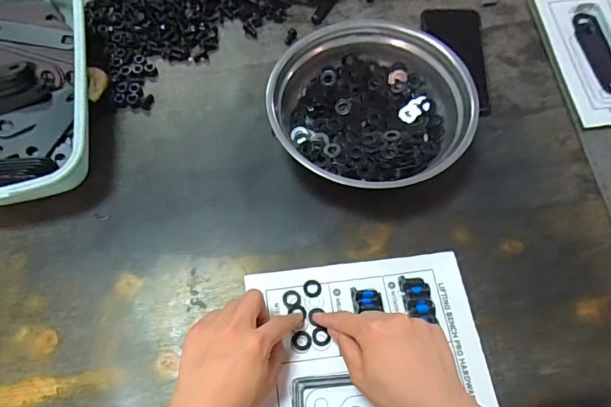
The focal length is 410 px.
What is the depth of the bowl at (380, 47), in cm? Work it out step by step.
Endpoints: (265, 104), (478, 104)
Real size ≈ 24.5 cm
Size in the image = 478 - 265 = 213 px
Distance = focal length · real size / size in the image = 410 · 24.5 / 213 = 47.2 cm
